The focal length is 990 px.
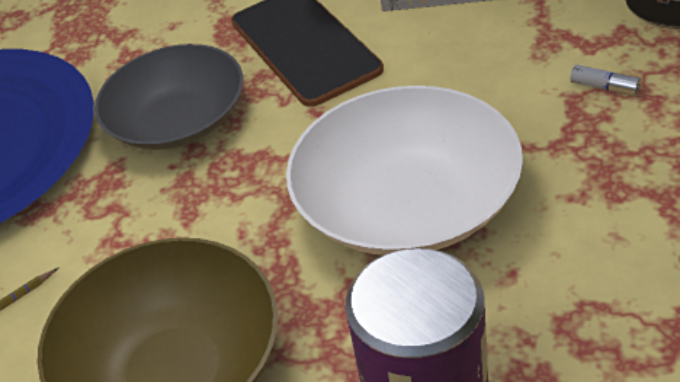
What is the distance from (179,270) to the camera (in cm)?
68.8

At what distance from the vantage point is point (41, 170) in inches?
31.67

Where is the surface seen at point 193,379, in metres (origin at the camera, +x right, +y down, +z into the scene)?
(-0.096, 0.124, 0.645)

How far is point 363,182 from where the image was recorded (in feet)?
2.47

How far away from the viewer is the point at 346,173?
2.486 feet

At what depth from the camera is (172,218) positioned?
0.76m

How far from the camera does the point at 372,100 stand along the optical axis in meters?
0.77

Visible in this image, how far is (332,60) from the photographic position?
0.86 meters

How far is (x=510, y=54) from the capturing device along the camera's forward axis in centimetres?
84.1

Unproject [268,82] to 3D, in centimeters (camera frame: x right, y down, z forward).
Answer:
(-6.2, -9.4, 86.2)
